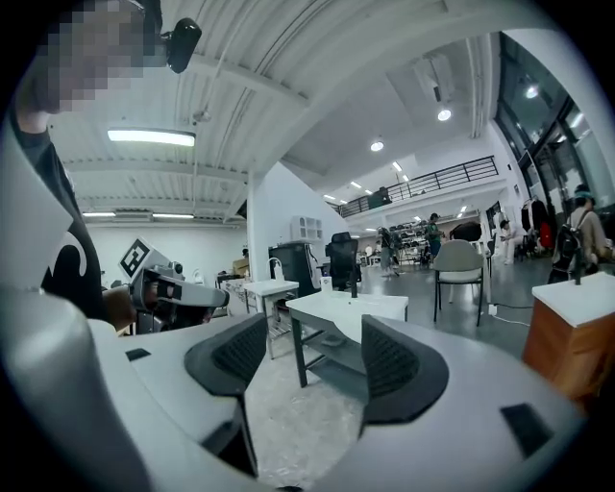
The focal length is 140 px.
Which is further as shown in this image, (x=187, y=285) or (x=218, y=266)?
(x=218, y=266)

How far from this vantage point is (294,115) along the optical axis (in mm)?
1487

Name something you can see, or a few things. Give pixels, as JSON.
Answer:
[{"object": "table", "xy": [348, 308]}]

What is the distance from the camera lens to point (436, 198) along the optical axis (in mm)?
4679

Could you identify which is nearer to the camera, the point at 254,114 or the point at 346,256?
the point at 254,114

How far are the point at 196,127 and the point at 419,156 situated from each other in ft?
25.320

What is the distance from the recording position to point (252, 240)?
230.9 cm

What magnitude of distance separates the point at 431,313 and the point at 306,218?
11.296ft

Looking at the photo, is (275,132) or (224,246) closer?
(275,132)

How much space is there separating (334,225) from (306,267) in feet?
10.529

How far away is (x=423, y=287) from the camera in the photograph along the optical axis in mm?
2241

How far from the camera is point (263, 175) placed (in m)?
2.533

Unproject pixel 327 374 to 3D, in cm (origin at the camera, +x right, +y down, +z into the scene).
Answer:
(13.6, 100.7, 89.2)

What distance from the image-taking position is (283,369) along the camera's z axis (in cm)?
116.7

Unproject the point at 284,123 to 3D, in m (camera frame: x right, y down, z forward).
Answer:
(-0.334, -1.635, 1.617)

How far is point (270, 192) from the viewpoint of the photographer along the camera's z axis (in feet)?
11.433

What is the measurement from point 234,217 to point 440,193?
784.7cm

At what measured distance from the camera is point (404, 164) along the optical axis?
5.595m
